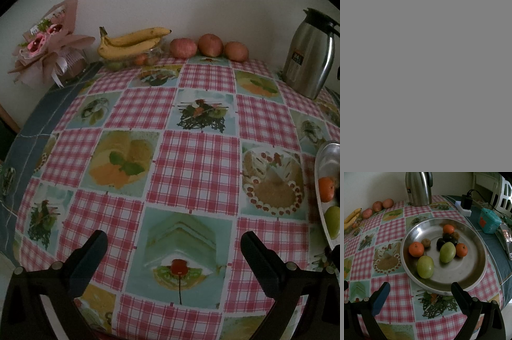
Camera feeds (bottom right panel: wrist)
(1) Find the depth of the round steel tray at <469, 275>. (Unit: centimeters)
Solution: 18.1
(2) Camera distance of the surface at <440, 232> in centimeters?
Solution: 25.8
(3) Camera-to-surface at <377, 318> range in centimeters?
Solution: 12.6
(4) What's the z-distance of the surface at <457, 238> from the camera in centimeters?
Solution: 22.8
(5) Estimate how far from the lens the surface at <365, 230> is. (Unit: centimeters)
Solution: 30.8
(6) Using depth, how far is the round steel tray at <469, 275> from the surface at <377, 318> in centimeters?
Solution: 26.8
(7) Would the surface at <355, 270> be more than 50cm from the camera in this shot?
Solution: No.
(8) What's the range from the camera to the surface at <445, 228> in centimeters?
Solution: 23.2
